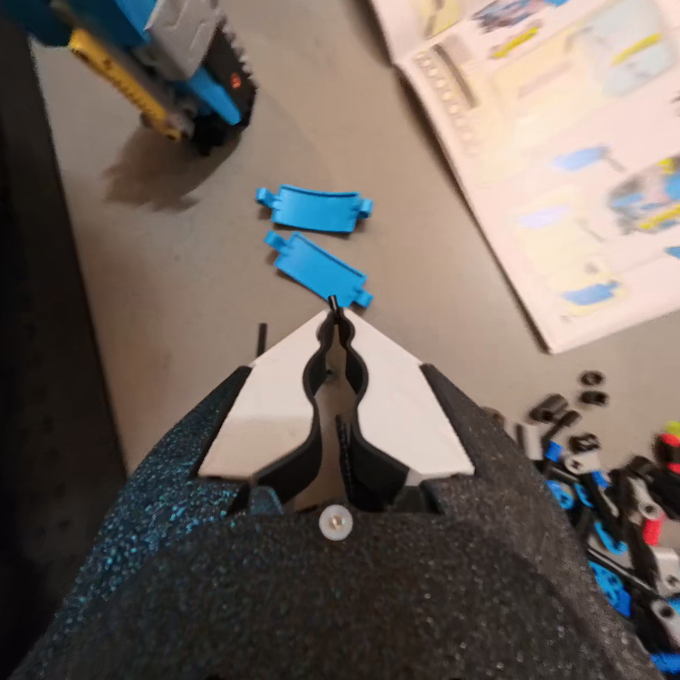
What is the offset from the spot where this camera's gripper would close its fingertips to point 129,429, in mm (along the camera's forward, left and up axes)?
(46, 145, -77)

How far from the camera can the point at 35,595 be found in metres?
0.179

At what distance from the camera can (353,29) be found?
179 millimetres

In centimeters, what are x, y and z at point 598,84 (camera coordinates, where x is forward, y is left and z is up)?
(13.7, -12.4, 12.3)

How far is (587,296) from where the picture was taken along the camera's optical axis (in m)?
0.139

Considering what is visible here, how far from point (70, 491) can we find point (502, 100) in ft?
1.107

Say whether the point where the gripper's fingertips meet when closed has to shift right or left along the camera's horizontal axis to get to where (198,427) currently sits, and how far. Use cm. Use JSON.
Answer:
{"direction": "left", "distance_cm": 3.6}

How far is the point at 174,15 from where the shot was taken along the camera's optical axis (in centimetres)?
12.5

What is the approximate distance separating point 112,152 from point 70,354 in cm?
15.4

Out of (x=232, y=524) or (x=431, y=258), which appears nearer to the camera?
(x=232, y=524)

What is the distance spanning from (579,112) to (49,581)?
15.73 inches

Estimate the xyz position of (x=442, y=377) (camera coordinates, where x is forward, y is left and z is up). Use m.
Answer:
(0.091, -0.033, -0.012)

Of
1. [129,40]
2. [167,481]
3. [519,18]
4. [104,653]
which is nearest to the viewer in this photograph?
[104,653]

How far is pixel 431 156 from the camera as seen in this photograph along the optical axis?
163 mm

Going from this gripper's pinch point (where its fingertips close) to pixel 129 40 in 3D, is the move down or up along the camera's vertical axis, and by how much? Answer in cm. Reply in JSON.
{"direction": "up", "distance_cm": 11.0}

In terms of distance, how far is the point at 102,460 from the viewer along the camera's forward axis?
18.9 centimetres

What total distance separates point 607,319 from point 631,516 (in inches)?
3.53

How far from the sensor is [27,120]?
221 millimetres

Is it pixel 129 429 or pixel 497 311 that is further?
pixel 129 429

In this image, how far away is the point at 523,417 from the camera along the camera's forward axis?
0.145 meters

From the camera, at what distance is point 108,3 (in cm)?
10.7

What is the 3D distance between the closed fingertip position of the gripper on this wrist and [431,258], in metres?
0.061

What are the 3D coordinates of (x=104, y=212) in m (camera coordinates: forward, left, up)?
(0.214, 0.177, 0.096)

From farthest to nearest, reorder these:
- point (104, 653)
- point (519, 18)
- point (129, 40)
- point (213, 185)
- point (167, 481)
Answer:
1. point (213, 185)
2. point (519, 18)
3. point (129, 40)
4. point (167, 481)
5. point (104, 653)

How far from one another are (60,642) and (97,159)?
29.3 cm

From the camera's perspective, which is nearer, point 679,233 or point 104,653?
point 104,653

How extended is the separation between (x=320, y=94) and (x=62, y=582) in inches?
13.59
